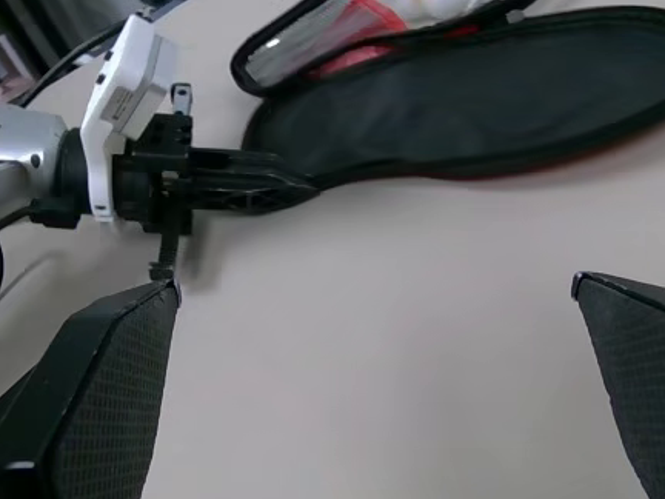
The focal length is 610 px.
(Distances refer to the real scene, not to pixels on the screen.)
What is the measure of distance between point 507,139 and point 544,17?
0.134 m

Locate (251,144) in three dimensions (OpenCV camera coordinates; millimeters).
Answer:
(-57, -74, 421)

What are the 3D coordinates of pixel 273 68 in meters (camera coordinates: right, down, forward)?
(-0.047, -0.144, 0.479)

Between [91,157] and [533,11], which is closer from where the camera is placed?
[91,157]

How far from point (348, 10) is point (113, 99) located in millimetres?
277

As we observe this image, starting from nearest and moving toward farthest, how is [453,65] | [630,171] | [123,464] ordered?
[123,464], [630,171], [453,65]

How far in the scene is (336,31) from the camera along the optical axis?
490 mm

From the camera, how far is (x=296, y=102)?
43.9 centimetres

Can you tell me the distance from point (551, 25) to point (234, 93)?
0.240 m

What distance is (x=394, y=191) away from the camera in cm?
33.7

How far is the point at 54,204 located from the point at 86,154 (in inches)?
1.78

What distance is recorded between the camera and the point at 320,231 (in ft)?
1.081

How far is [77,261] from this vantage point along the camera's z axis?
1.226 feet

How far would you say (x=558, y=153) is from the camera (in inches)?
12.15

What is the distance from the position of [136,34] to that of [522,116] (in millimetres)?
211

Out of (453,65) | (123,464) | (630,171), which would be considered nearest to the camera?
(123,464)

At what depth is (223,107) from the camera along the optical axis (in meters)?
0.471

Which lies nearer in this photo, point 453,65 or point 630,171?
point 630,171

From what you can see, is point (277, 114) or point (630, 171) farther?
point (277, 114)

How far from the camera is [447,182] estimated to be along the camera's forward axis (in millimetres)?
329

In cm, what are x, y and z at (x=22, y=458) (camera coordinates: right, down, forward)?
(-3.0, 2.0, 5.7)

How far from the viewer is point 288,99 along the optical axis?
1.461ft

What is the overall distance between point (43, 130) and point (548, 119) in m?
0.282
